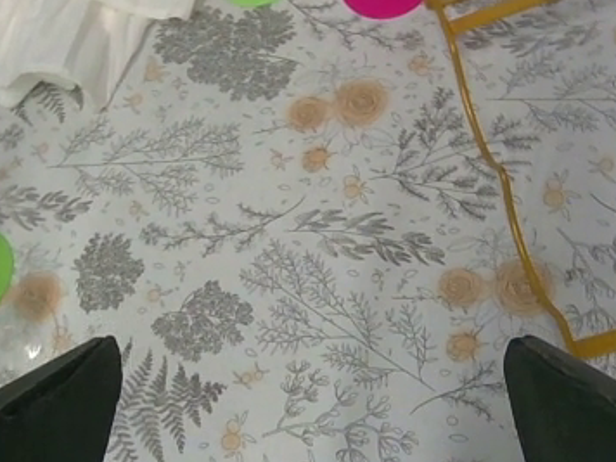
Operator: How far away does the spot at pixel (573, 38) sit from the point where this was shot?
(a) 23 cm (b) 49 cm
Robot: (b)
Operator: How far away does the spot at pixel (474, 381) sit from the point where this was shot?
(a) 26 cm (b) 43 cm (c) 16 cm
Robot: (b)
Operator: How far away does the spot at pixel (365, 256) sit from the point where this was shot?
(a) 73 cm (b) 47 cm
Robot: (b)
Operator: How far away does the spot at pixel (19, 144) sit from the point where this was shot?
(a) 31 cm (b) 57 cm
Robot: (b)
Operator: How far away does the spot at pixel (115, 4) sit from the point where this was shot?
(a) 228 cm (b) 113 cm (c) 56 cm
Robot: (c)
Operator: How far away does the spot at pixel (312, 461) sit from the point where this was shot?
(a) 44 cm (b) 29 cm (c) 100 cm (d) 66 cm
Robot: (a)
